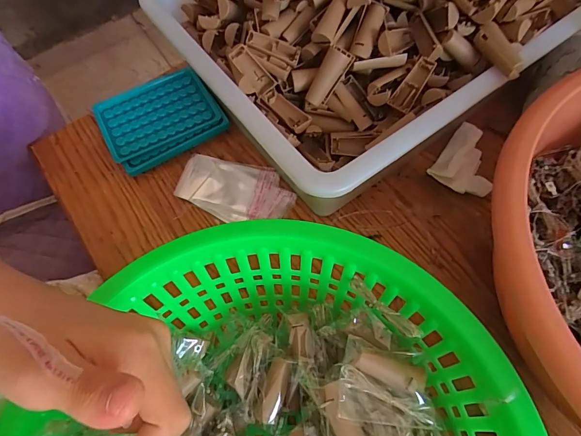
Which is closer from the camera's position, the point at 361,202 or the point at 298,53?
the point at 298,53

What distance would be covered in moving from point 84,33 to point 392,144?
1.412m

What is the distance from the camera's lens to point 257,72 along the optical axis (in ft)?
1.111

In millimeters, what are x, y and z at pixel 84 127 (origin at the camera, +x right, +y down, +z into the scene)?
(-259, -114, 474)

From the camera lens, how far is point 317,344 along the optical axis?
311 millimetres

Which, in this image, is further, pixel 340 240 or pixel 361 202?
pixel 361 202

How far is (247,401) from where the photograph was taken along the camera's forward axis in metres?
0.302

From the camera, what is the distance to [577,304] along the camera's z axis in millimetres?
275

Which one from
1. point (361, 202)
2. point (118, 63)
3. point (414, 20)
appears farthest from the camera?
point (118, 63)

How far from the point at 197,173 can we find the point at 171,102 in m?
0.103

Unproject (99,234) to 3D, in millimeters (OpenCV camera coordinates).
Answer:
(-209, 18, 412)

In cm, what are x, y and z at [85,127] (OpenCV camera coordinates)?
(-25.8, -11.3, 47.4)

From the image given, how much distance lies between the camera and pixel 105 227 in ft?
1.355

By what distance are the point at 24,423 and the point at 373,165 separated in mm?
293

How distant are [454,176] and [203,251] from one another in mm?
269

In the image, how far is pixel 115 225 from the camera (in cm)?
41.3

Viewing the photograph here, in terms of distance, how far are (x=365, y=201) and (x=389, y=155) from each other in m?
0.124

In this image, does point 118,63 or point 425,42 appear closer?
point 425,42

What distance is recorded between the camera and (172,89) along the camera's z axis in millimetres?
466

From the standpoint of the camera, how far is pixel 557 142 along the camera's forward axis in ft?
1.116

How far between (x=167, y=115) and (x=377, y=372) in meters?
0.365

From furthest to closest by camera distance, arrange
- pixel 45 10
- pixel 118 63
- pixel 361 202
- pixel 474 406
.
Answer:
pixel 45 10, pixel 118 63, pixel 361 202, pixel 474 406

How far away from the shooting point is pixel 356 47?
32.9cm
